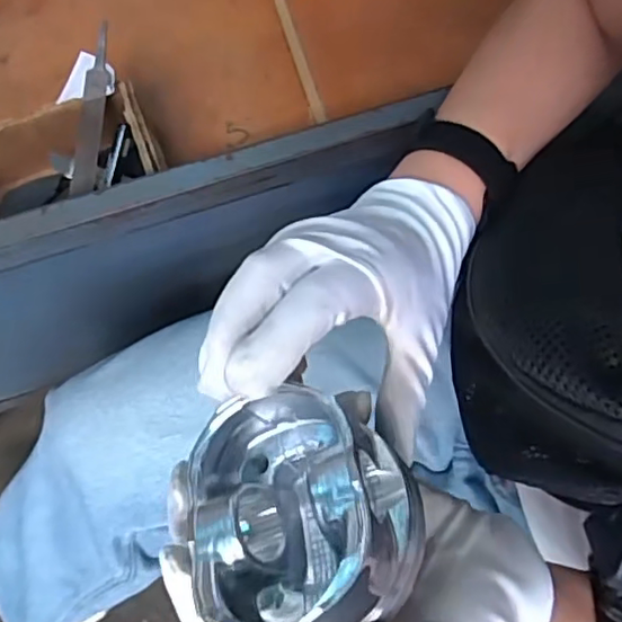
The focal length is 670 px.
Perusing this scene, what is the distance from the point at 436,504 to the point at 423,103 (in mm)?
254

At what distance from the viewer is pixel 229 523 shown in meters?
0.26

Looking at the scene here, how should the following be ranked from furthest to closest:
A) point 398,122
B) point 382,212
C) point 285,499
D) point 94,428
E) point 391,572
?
1. point 94,428
2. point 398,122
3. point 382,212
4. point 285,499
5. point 391,572

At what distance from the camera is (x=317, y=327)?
25.8 cm

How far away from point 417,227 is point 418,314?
0.04 m

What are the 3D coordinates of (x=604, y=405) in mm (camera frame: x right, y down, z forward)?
(109, 34, 253)

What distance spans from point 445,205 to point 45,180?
0.45m

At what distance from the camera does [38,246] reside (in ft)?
1.45

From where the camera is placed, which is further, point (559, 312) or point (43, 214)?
point (43, 214)

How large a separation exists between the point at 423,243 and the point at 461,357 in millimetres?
83

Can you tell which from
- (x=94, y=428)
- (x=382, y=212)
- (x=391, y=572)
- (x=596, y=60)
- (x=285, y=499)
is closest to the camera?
(x=391, y=572)

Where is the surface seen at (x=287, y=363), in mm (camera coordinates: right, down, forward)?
(-8, 18, 254)

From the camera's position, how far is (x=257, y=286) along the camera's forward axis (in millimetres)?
269

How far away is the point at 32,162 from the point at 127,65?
0.14m

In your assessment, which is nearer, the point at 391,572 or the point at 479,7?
the point at 391,572

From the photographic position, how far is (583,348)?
0.28 meters

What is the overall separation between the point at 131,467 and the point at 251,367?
0.27m

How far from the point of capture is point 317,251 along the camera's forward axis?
10.92 inches

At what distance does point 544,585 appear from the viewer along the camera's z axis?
0.976 feet

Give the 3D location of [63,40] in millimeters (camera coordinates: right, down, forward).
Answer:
(-266, -292, 690)

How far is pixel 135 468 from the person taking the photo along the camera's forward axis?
0.48 m

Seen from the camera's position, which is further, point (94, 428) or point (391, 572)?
point (94, 428)

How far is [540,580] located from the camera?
11.76 inches
